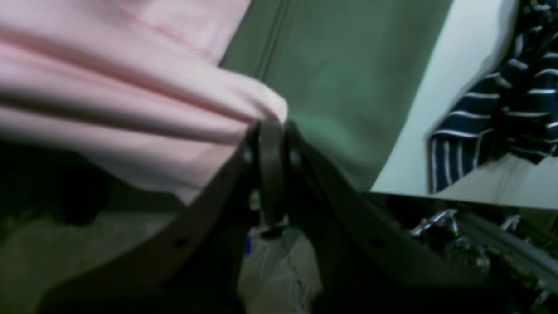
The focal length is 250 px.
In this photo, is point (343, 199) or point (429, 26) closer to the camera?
point (343, 199)

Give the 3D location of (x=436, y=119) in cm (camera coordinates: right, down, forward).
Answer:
(20.6, -4.9, 32.2)

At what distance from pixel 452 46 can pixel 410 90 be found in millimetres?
82

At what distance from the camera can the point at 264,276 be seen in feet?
4.284

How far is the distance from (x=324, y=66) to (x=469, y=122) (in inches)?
8.36

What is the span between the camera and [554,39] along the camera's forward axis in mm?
277

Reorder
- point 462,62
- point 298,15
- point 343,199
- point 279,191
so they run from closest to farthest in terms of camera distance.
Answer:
1. point 343,199
2. point 279,191
3. point 298,15
4. point 462,62

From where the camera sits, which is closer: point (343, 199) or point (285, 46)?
point (343, 199)

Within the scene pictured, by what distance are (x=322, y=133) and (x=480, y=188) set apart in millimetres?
338

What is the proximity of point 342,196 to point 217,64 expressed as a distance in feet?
0.576

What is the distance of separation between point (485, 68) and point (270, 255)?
119.0 centimetres

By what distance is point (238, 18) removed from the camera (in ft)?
0.647

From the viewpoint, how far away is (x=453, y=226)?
22.92 inches

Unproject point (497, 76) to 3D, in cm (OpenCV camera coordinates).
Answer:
(25.9, -9.6, 28.9)

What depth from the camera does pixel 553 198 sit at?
0.519m

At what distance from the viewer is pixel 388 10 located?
0.245m

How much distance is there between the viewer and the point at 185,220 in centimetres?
6.5

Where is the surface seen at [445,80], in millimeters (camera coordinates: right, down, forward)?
(207, -95, 305)

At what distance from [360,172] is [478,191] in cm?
27.7

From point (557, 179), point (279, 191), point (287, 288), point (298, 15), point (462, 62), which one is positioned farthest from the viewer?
point (287, 288)

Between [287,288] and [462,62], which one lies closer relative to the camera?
[462,62]

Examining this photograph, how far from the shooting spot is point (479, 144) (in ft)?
1.084

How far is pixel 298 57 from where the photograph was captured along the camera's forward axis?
0.229 metres
